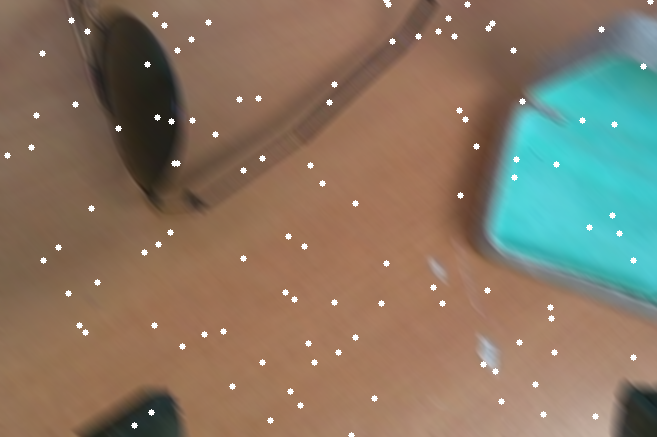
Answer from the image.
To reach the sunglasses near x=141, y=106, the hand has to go left.
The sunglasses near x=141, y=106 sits 179 millimeters from the camera.
